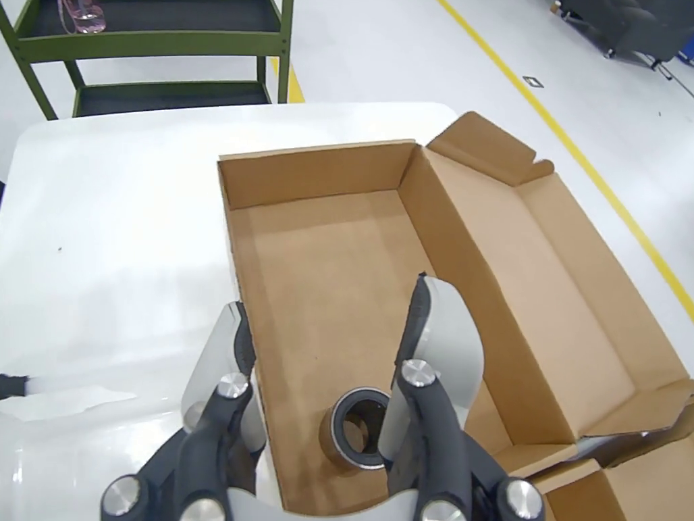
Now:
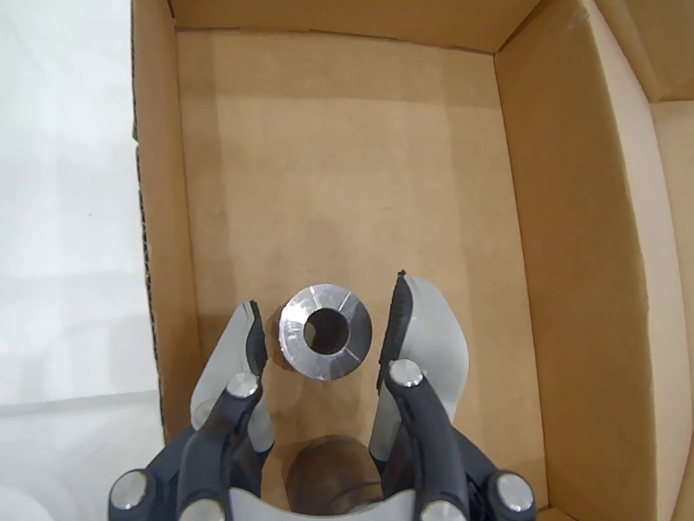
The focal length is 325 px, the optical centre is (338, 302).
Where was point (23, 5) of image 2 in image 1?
[149, 208]
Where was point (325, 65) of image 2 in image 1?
[306, 213]
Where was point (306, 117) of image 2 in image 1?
[300, 239]
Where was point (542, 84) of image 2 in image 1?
[421, 197]
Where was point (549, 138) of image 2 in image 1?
[432, 221]
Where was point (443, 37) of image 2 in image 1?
[366, 187]
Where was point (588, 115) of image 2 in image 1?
[443, 206]
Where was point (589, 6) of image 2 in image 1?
[431, 156]
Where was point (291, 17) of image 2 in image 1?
[286, 196]
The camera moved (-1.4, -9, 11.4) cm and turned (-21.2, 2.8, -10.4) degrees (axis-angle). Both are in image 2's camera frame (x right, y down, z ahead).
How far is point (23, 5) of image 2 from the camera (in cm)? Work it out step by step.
Match in image 1: (149, 208)
Lens distortion: too large to triangulate
Estimated depth ≈ 15.3 cm
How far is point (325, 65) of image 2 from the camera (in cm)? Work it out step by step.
Match in image 1: (306, 213)
Lens distortion: too large to triangulate
Estimated depth ≈ 18.3 cm
